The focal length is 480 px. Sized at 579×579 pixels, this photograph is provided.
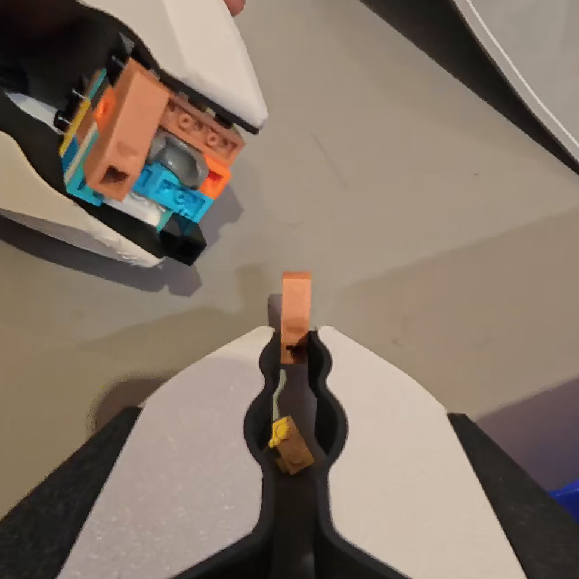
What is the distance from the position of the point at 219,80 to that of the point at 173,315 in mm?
75

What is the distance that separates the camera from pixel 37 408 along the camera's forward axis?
0.146 meters

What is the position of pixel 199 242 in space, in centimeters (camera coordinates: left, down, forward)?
(2.4, -1.1, 13.2)

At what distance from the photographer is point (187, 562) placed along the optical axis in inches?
2.43

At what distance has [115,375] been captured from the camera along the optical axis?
0.152m

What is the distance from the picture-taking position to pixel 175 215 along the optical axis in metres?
0.138

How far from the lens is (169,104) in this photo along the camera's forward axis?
11.8 cm

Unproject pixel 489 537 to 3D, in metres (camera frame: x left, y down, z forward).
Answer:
(-0.030, 0.037, 0.066)

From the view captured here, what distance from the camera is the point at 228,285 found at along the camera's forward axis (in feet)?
0.545

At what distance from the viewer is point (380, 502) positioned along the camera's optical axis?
0.072 meters

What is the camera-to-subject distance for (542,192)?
0.187 m

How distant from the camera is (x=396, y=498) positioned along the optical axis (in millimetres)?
73

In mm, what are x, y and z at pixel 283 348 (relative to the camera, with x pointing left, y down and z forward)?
(2, 19, 140)
